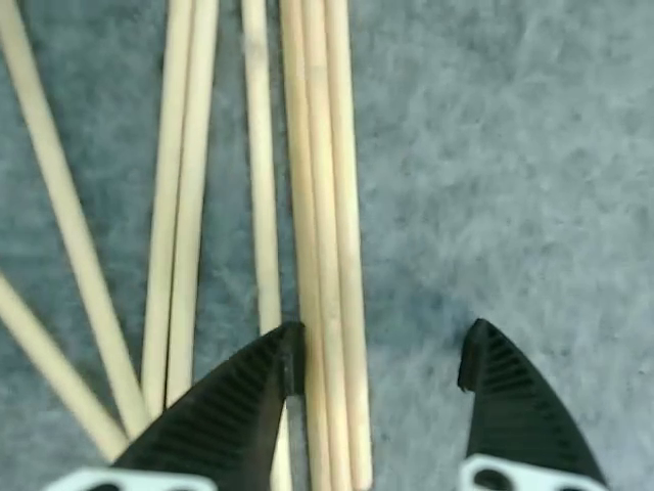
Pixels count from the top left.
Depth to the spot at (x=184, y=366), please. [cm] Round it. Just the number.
11
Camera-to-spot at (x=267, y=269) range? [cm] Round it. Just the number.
11
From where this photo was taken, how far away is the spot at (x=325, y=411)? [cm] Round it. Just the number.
12
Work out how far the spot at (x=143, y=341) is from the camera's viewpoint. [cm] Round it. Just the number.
11
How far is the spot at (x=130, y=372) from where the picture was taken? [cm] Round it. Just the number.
11
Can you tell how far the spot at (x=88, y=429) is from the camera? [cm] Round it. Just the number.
11
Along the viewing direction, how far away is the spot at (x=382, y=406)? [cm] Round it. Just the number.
12
